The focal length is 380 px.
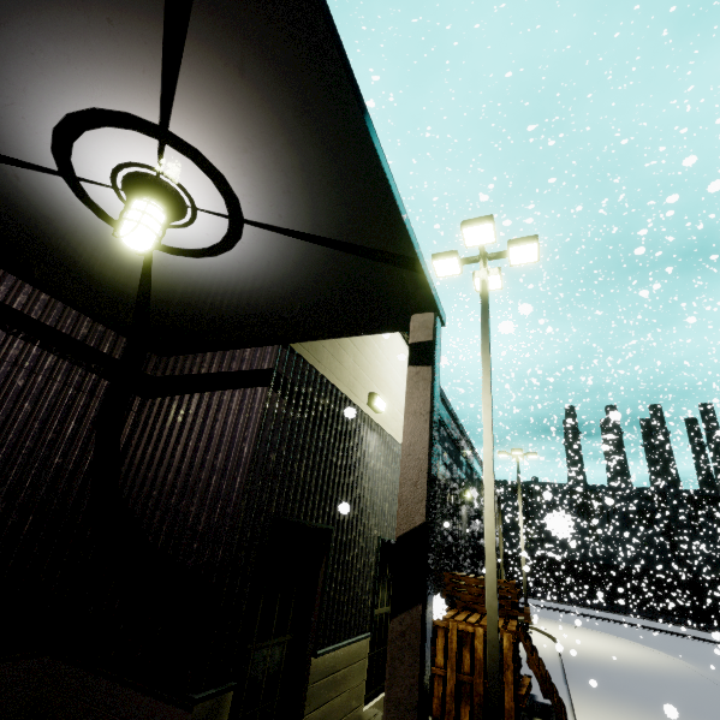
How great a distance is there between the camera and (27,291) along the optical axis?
399 cm

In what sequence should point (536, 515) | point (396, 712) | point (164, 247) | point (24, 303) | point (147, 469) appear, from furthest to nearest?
point (536, 515)
point (147, 469)
point (24, 303)
point (164, 247)
point (396, 712)

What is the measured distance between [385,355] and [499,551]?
25.6m

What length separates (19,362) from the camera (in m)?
3.89

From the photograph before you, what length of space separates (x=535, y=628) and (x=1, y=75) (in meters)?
29.2

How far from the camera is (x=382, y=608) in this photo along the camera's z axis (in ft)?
24.2

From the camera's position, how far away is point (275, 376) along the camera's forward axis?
4.52 m

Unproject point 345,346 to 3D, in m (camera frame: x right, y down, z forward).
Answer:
(-0.24, -0.21, 6.35)

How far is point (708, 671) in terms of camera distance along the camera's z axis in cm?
1783

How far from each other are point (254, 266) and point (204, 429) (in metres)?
2.18

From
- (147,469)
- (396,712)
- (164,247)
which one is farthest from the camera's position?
(147,469)

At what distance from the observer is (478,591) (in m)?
10.9

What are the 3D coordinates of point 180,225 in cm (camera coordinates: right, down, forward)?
(-138, -103, 296)

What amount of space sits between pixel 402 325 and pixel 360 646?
5337 millimetres

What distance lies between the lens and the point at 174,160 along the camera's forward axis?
2.44m

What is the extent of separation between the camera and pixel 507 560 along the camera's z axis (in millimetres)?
58917

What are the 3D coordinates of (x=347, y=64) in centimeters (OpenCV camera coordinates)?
(-6, -146, 192)

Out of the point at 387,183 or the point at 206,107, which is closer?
the point at 206,107

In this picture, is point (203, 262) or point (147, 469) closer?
point (203, 262)

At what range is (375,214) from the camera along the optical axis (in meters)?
2.65

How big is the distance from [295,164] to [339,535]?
5.04m

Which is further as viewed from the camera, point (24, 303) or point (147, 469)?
point (147, 469)

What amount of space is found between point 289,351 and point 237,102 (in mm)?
3036
